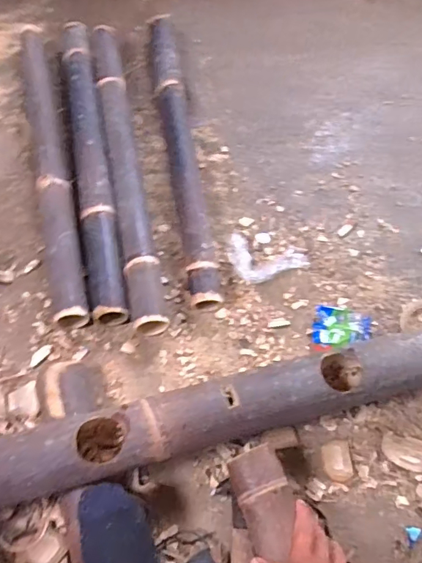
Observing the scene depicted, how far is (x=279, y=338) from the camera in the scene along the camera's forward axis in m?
0.79

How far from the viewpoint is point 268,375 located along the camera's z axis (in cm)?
64.5

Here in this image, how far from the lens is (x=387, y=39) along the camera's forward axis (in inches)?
46.78

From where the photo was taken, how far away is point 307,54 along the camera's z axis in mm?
1166

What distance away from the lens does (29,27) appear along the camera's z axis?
41.73 inches

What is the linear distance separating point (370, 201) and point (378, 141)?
7.01 inches

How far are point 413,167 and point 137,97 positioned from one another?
1.971 ft

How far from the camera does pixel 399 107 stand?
1.09 meters

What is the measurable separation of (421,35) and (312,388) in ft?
3.27

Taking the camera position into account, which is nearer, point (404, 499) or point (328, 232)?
point (404, 499)

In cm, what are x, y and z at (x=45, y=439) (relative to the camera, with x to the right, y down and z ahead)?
(-20.1, 19.2, 55.7)

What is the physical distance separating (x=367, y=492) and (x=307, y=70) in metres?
0.92

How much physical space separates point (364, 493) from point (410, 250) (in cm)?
44.8

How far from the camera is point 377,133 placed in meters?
1.05

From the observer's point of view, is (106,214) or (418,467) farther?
(106,214)

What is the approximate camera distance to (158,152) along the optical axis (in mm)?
986

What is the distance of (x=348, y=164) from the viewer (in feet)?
3.27

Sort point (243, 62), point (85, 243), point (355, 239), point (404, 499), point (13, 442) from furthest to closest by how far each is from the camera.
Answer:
point (243, 62) > point (355, 239) > point (85, 243) > point (404, 499) > point (13, 442)

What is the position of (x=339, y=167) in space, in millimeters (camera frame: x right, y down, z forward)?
(262, -232, 991)

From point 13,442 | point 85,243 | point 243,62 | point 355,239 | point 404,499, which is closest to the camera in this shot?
point 13,442

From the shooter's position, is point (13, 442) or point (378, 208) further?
point (378, 208)

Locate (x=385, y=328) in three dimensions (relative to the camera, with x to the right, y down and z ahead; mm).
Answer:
(300, 82, 820)

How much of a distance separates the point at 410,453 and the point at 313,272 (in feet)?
1.10
